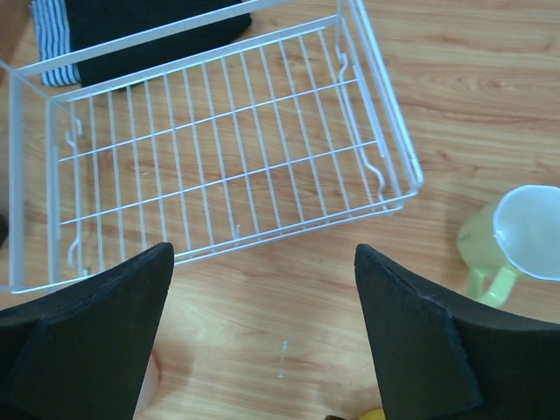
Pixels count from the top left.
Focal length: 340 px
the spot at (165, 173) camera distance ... 0.461 metres
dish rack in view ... true
